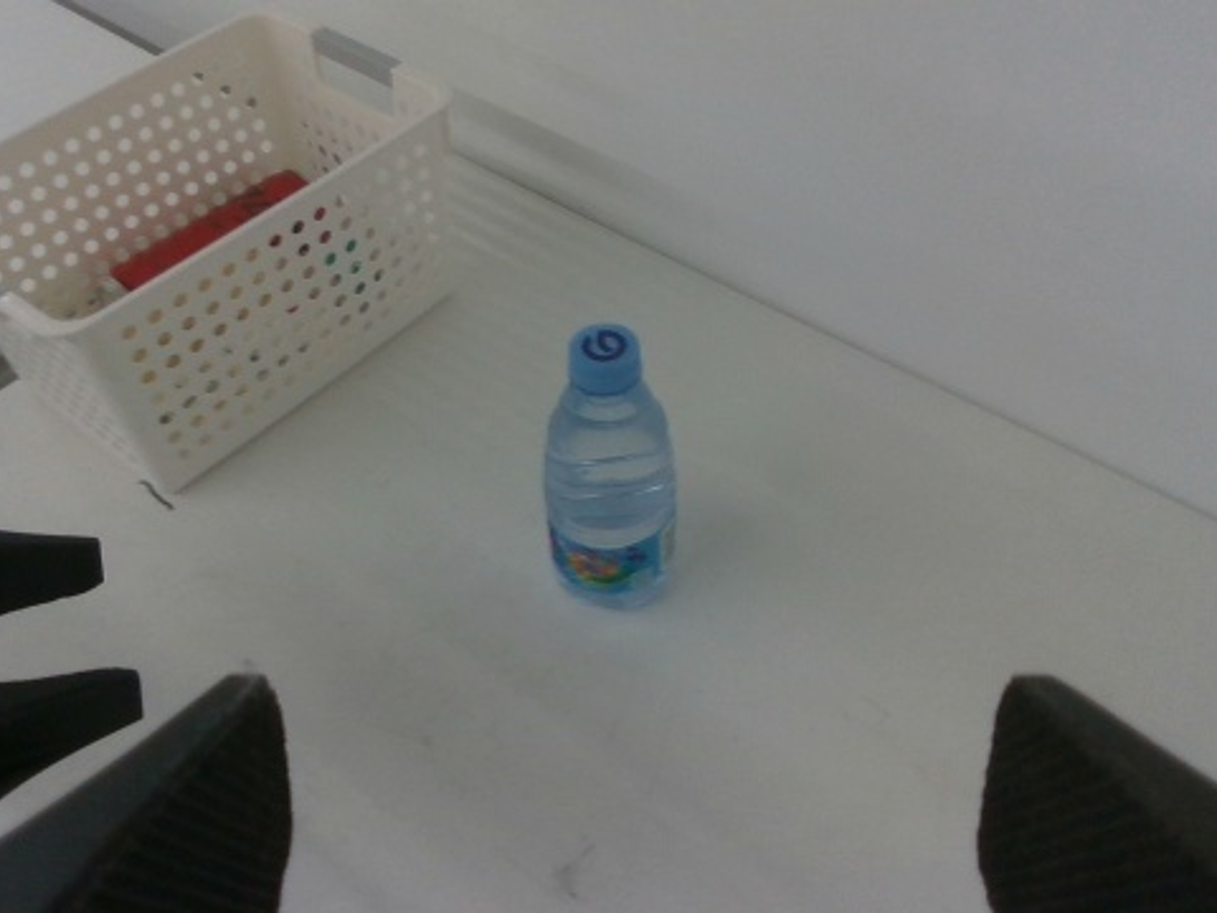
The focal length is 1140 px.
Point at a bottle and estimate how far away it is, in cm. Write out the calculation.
Location: (607, 460)
Endpoints: (546, 466), (673, 466)
Apparent size = 673 − 546 = 127 px
Actual size ≈ 5.8 cm
Distance from the camera = focal length × actual size / apparent size = 1140 × 5.8 / 127 = 52.1 cm
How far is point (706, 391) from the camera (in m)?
0.71
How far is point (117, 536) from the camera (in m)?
0.63
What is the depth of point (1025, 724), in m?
0.11
